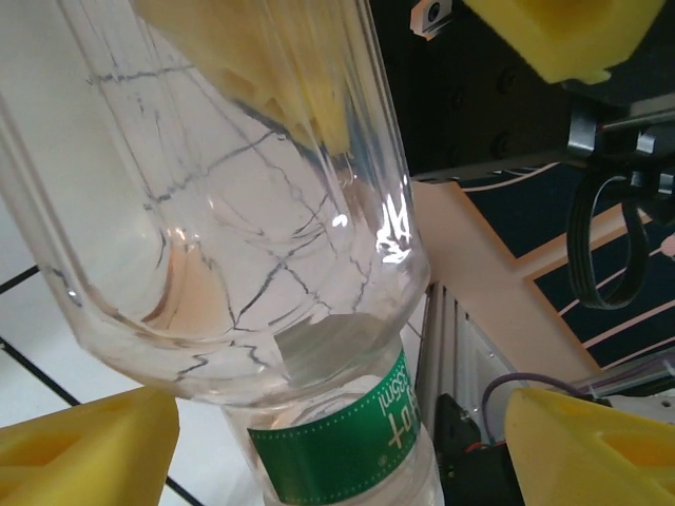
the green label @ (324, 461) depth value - 7.5 cm
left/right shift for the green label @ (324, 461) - left: 0.3 cm
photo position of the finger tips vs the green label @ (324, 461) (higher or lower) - higher
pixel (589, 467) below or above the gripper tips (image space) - below
